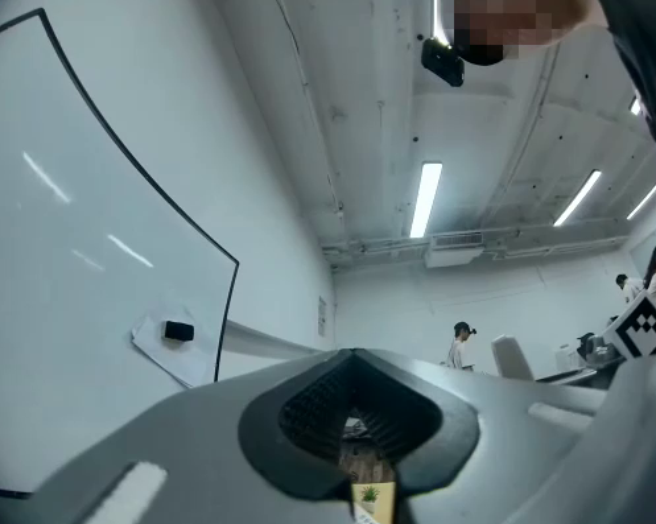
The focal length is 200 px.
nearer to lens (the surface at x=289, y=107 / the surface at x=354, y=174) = the surface at x=289, y=107
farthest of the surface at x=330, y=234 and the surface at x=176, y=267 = the surface at x=330, y=234
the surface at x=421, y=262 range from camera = 3.82 metres
